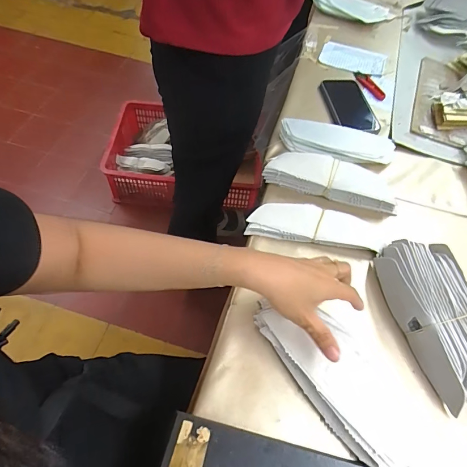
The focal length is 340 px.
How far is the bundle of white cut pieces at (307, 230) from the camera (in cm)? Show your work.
Edges: (246, 220), (385, 239)
Real span ≈ 21.1 cm
Span in pixels = √((385 − 246)² + (239 − 220)²) = 140 px
Distance = focal length × real span / span in pixels = 340 × 21.1 / 140 = 51.2 cm
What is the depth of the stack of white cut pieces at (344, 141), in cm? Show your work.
Edges: (279, 131), (394, 152)
Real span ≈ 20.6 cm
Span in pixels = √((394 − 279)² + (152 − 131)²) = 117 px
Distance = focal length × real span / span in pixels = 340 × 20.6 / 117 = 59.9 cm
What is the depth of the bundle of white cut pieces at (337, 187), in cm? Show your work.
Edges: (265, 165), (395, 200)
Real span ≈ 21.5 cm
Span in pixels = √((395 − 265)² + (200 − 165)²) = 135 px
Distance = focal length × real span / span in pixels = 340 × 21.5 / 135 = 54.1 cm
